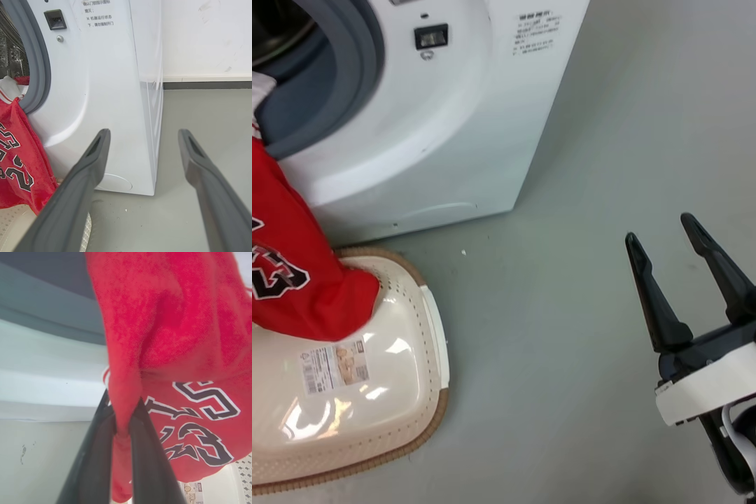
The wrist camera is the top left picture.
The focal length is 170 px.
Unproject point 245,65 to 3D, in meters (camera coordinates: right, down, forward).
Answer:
(0.537, -0.273, 0.717)

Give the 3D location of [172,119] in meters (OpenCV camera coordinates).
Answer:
(0.202, -0.028, 0.736)

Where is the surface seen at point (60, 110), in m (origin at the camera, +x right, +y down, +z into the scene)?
(-0.124, -0.030, 0.335)

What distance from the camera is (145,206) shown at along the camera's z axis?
0.501 meters

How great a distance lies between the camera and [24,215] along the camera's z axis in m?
0.546

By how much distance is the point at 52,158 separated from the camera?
433mm

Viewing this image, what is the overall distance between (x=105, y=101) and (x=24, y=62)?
1.739ft

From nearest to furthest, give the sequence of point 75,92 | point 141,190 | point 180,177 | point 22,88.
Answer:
point 75,92 → point 22,88 → point 141,190 → point 180,177

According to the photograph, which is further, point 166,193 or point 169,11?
point 169,11

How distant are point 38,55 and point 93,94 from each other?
9.6 centimetres

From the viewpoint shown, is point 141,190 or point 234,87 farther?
point 234,87

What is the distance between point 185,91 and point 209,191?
0.863m

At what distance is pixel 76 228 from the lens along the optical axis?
63 mm

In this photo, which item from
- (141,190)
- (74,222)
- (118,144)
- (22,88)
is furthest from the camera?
(141,190)

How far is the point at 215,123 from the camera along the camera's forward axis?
0.675 metres

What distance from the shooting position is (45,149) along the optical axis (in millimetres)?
407

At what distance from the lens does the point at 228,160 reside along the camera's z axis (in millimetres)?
550

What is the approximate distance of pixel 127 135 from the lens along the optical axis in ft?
1.040

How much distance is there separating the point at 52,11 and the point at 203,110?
27.13 inches

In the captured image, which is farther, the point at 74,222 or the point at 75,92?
the point at 75,92

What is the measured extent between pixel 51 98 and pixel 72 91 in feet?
0.168

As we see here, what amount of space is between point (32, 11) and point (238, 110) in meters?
0.778

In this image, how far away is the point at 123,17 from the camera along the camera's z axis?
0.590ft
